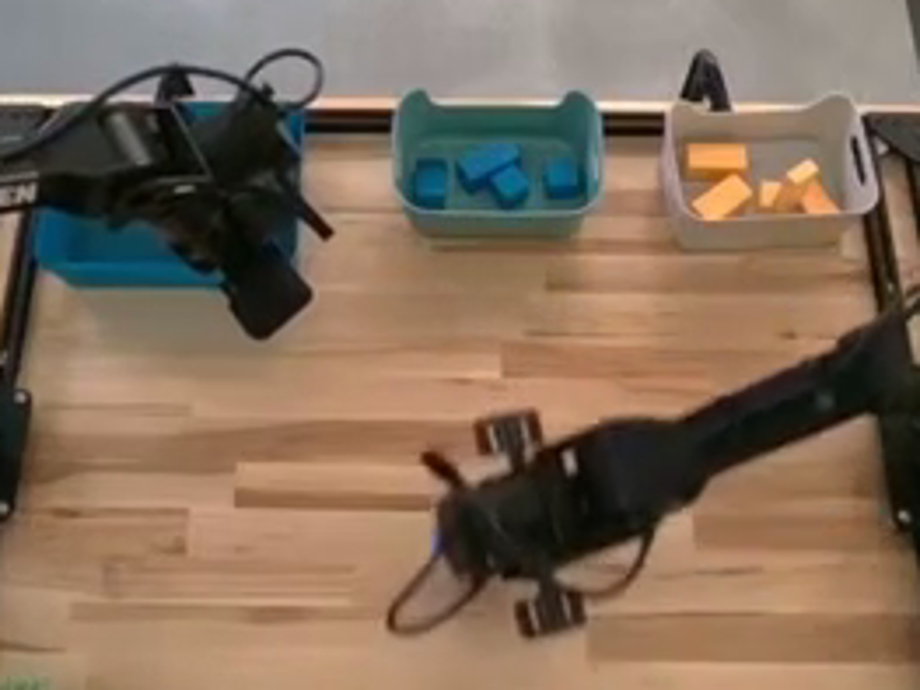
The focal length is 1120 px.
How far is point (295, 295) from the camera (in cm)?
91.1
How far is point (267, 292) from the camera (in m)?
0.91
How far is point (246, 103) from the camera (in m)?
0.82
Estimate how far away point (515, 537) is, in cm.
77.8
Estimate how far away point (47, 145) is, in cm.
75.8
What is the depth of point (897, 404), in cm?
65.9
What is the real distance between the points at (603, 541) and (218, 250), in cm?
38.8
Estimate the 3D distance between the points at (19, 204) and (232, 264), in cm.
22.3
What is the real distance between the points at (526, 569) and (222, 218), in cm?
37.4
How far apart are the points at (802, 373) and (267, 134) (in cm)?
41.6
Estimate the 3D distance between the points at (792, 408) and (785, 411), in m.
0.005
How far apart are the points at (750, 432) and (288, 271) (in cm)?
39.5
